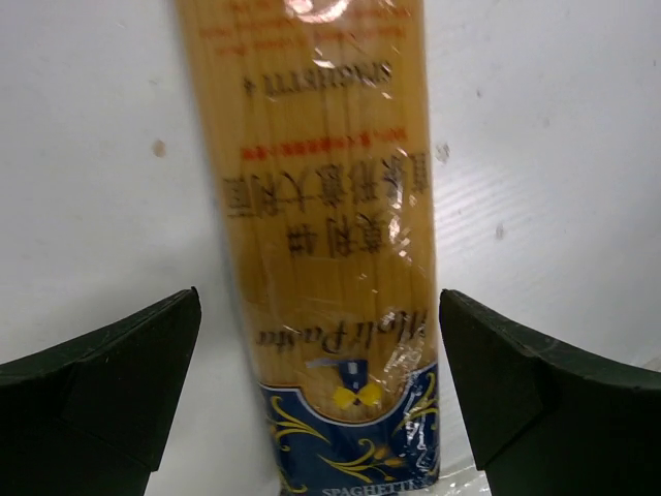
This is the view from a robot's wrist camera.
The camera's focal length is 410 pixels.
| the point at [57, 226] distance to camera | 6 inches |
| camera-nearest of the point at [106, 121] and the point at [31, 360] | The point at [31, 360] |
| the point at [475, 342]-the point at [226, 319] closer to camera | The point at [475, 342] |
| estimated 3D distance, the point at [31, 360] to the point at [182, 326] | 2 inches |
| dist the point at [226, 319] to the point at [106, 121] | 3 inches |
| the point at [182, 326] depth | 5 inches |
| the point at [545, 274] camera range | 7 inches |
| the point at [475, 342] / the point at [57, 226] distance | 6 inches |
